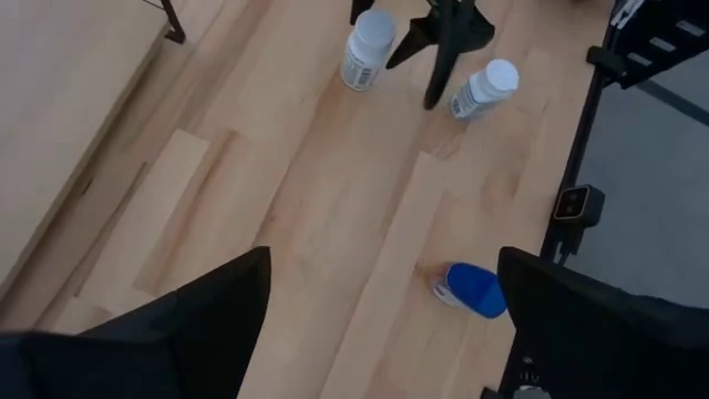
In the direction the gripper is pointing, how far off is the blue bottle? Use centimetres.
20.6 centimeters

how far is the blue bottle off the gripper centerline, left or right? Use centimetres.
10.2 centimeters right

